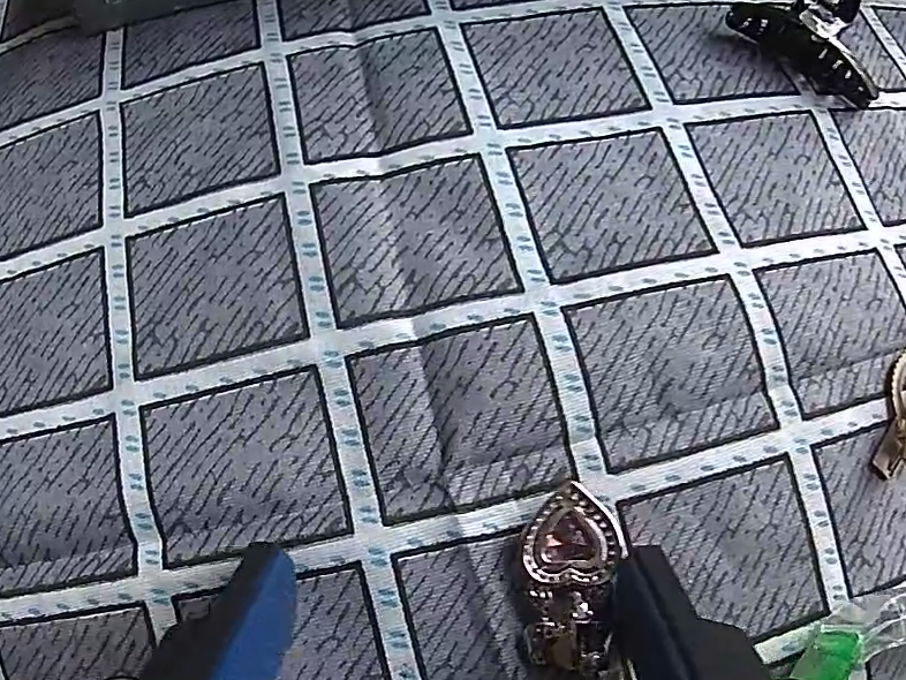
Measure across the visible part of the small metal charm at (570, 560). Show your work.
True size: about 3.3 cm
Edge pixels: (556, 666), (581, 487)
Apparent size = sqrt((581 - 556)^2 + (666 - 487)^2) = 181 px
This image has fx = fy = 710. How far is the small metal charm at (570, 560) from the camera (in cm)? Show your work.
Depth = focal length * true size / apparent size = 710 * 3.3 / 181 = 12.9 cm
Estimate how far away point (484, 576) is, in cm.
12.3
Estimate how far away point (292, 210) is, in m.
0.142
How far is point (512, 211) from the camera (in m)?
0.144
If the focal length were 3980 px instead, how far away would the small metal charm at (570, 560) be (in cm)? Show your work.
Depth = focal length * true size / apparent size = 3980 * 3.3 / 181 = 72.6 cm
